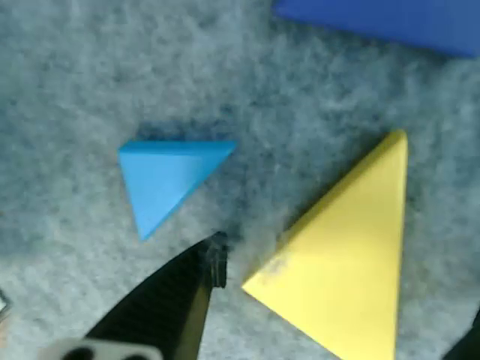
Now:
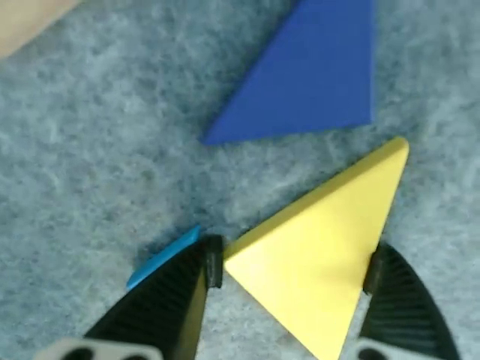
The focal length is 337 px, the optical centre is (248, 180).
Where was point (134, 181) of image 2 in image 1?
[166, 41]
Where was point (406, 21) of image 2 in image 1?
out of view
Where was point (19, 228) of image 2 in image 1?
[8, 53]
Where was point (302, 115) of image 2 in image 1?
[405, 18]
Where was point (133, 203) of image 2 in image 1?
[153, 70]
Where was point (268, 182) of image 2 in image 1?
[319, 99]
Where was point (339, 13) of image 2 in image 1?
out of view
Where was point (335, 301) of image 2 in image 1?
[332, 261]
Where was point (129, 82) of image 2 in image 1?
out of view
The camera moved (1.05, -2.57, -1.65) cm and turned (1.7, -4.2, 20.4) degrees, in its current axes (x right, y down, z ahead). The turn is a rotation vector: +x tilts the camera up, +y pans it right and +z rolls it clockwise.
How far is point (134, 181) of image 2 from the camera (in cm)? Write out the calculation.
Same point in image 1: (166, 41)
Lens distortion: small
With the camera's turn undone = (166, 41) rotated by (-1.7, 4.2, -20.4) degrees = (152, 87)
Parallax in y = 87 - 181 = -94 px
Pixels from centre = 87 - 180 = -93 px
Depth = (focal length * move down - pixels from centre * move ahead) / parallax = (337 * (-2.57) - (-93) * (-1.65)) / (-94) = (-866.09 - 153.45) / (-94) = -1019.54 / (-94) = 10.8 cm
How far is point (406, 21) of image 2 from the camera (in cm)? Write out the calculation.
Same point in image 1: out of view, so can't triangulate
Depth by eye ≈ 8.5 cm
